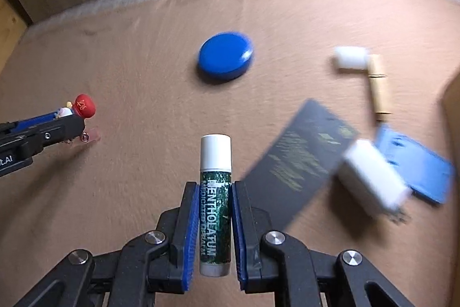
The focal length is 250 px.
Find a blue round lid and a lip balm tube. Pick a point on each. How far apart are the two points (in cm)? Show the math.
Blue round lid: at (226, 60), depth ≈ 21.6 cm
Lip balm tube: at (214, 200), depth ≈ 10.8 cm
Difference across the image ≈ 9.0 cm
Depth difference = 21.6 − 10.8 = 10.8 cm
Distance = √(difference across the image² + depth difference²) = √(9.0² + 10.8²) = 14.1 cm
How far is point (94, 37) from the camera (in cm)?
31.0
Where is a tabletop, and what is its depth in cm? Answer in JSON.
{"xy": [132, 37], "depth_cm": 28.3}
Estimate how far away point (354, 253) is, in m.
0.064
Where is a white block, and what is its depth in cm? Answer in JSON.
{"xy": [372, 182], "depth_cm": 12.4}
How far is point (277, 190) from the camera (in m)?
0.170
